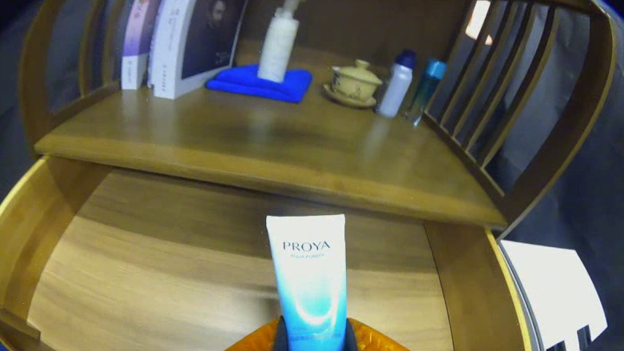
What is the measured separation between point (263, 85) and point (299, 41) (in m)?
0.171

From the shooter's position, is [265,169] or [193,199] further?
[193,199]

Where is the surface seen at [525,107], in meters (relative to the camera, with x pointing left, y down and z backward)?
(-0.262, -0.112, -0.235)

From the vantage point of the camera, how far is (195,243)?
0.256 meters

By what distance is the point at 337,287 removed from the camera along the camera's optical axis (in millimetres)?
112

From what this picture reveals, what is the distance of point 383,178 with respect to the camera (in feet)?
0.763

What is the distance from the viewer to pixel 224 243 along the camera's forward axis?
0.875 feet

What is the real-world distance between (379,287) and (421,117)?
1.099 ft

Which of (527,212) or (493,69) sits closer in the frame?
(527,212)

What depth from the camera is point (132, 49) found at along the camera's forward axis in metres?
0.261

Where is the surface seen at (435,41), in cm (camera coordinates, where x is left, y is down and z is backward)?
(-23.6, -31.5, -40.8)

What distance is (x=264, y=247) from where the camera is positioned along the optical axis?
274mm

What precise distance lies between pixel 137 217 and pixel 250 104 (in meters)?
0.212

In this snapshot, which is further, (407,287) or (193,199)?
(193,199)

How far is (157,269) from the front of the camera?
8.49 inches

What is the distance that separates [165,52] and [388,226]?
0.393 meters

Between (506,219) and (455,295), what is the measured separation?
115 mm

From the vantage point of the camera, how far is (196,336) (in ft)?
0.555

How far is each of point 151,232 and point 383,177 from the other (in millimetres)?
258

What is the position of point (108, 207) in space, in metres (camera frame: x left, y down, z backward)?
(0.260, 0.034, -0.258)

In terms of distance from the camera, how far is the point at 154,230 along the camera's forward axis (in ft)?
0.832

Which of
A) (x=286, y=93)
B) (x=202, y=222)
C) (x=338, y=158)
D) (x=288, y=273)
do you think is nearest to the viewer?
(x=288, y=273)

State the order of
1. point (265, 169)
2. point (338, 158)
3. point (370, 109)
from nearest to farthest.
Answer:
point (265, 169) < point (338, 158) < point (370, 109)
